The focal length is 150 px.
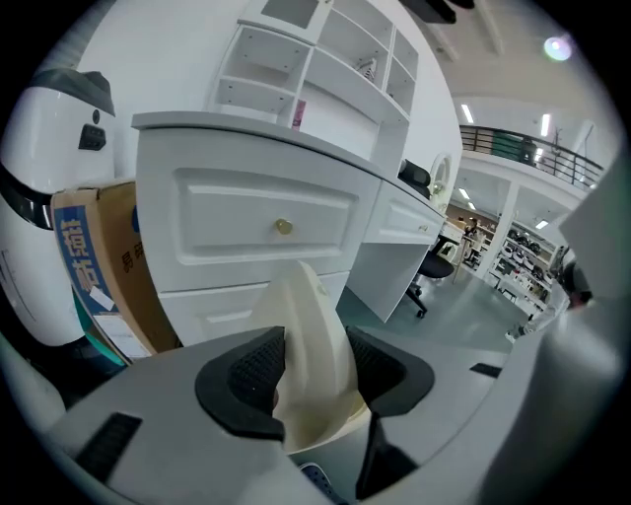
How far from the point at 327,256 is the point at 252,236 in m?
0.15

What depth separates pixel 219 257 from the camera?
0.20m

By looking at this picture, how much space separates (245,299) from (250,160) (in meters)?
0.23

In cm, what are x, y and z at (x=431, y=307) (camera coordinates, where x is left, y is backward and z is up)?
(-119.6, -125.5, -57.5)

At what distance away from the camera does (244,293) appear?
242 millimetres

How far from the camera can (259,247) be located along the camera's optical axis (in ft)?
0.72

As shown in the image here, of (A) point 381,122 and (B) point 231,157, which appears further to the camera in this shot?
(A) point 381,122

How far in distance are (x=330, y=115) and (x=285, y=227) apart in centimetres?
95.3

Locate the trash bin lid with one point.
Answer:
(308, 295)

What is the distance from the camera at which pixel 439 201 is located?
1.59 metres

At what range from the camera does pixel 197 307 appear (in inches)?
8.15

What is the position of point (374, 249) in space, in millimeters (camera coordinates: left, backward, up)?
(-421, -1026, 20)

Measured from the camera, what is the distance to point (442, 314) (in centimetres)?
118.2

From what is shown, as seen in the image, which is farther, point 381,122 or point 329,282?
point 381,122

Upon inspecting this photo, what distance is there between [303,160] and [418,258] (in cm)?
84.9

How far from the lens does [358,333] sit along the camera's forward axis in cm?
9.8

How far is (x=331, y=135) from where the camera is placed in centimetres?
78.0

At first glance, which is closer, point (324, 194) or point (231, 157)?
point (231, 157)
